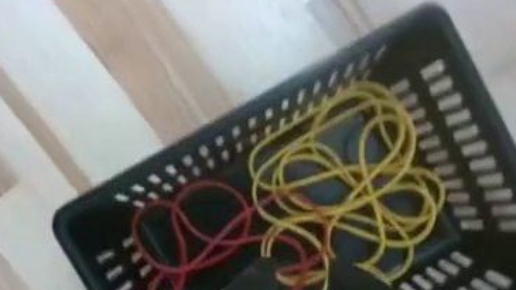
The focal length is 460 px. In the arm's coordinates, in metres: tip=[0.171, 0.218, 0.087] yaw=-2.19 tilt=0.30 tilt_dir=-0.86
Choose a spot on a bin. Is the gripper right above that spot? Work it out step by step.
Bin: pixel (484, 221)
Where the gripper would land: (267, 222)
Gap right in the image ≈ 0.090 m
Gap up in the image ≈ 0.003 m
Image right, in the arm's axes = (cos(yaw), sin(yaw)) = (cos(-2.19), sin(-2.19)) = (-0.580, -0.814)
Image up, in the arm's axes = (-sin(yaw), cos(yaw)) = (0.814, -0.580)
Move = gap right × image right + gap up × image up = 0.090 × (-0.580, -0.814) + 0.003 × (0.814, -0.580) = (-0.050, -0.075) m
Goal = tip + move = (0.171, 0.218) + (-0.050, -0.075) = (0.121, 0.143) m
Distance to move = √((-0.050)² + (-0.075)²) = 0.090 m
Lined up (within 0.02 m)? 0.090 ≥ 0.02, so no
